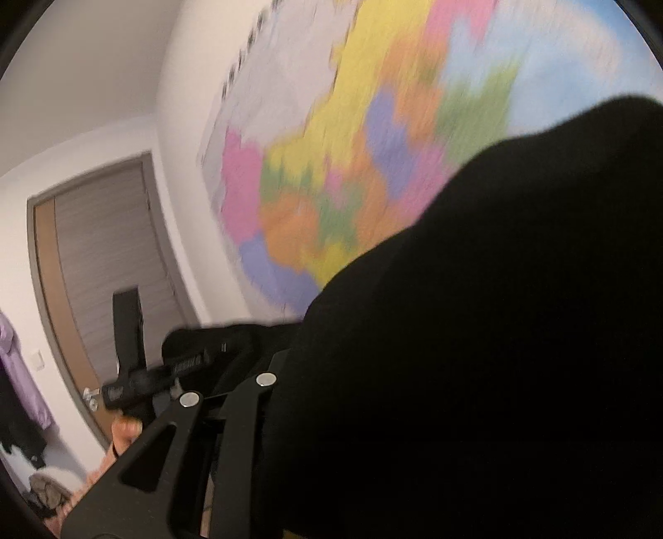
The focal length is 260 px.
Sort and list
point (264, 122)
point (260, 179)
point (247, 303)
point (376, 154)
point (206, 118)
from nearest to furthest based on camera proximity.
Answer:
1. point (376, 154)
2. point (264, 122)
3. point (260, 179)
4. point (206, 118)
5. point (247, 303)

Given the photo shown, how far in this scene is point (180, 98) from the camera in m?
0.637

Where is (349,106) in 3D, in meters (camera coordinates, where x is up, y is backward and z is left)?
(0.167, -0.228, -0.015)

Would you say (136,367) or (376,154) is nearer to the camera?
(136,367)

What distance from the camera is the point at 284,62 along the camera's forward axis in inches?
10.38

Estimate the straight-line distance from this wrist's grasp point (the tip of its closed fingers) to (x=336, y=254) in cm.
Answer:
20.2

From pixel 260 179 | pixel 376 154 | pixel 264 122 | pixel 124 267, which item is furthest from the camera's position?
pixel 124 267

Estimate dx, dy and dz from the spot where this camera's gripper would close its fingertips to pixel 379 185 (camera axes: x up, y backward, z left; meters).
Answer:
(0.117, -0.112, -0.043)

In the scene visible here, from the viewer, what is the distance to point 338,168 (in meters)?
0.272

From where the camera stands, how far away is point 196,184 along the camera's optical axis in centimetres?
70.2

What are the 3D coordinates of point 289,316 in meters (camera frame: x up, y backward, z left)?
(-0.097, -0.491, 0.090)

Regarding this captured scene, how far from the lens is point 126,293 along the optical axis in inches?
7.00

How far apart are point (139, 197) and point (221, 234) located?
1.013 m

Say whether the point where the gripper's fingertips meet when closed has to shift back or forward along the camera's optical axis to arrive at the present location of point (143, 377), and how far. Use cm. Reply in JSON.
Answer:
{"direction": "forward", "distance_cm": 2.9}

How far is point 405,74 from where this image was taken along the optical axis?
17.2cm

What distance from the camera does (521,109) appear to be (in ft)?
0.392

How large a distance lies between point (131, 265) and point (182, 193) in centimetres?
59.5

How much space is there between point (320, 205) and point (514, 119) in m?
0.240

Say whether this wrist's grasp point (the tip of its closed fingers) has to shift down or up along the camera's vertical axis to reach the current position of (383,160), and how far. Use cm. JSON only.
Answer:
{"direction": "up", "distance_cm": 13.9}

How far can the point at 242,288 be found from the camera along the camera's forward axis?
65.1 centimetres

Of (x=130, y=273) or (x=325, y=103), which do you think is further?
(x=130, y=273)

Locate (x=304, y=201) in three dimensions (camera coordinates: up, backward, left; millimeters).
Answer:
(88, -335, 41)

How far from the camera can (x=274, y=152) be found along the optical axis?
0.349 metres

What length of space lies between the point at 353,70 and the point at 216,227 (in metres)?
0.581

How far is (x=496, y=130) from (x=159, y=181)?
1.559m

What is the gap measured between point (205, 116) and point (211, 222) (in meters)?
0.307

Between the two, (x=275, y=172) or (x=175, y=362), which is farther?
(x=275, y=172)
